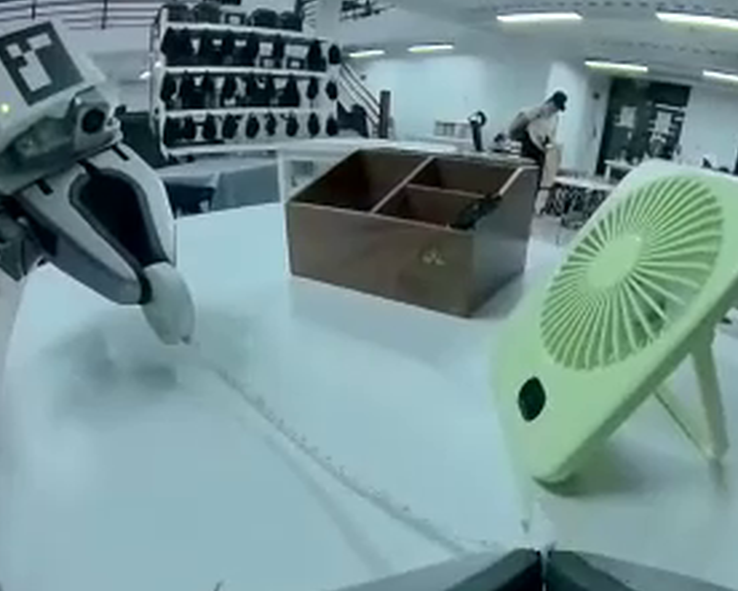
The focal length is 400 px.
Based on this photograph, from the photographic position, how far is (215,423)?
0.751 ft

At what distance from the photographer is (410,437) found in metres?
0.204

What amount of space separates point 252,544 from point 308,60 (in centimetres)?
521.6

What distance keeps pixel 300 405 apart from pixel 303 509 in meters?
0.075

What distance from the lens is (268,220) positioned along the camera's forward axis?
2.194 ft

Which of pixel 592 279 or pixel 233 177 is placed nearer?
pixel 592 279

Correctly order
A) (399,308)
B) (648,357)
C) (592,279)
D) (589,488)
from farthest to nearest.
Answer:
(399,308)
(592,279)
(589,488)
(648,357)

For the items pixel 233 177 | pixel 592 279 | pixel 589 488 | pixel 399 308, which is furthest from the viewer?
pixel 233 177

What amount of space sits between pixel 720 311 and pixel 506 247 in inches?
10.17

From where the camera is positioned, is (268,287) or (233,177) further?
(233,177)

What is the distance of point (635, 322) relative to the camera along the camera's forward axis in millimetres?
141

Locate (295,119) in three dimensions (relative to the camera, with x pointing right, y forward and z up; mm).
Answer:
(-893, 4754, 1949)

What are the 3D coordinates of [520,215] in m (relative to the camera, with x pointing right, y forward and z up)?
(0.138, 0.371, 0.080)

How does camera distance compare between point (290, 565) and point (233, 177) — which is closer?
point (290, 565)

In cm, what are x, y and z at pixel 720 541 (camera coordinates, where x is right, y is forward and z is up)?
(14.0, 10.7, -10.6)

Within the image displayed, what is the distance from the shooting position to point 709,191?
0.445ft

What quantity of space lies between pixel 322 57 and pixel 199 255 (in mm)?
4853

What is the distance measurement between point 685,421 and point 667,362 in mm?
108

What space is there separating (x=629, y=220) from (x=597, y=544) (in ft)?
0.530

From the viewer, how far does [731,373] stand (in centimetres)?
22.0

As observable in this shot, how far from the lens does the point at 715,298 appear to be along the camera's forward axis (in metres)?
0.107

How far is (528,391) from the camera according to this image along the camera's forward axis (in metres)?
0.190

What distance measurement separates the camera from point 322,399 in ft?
0.789
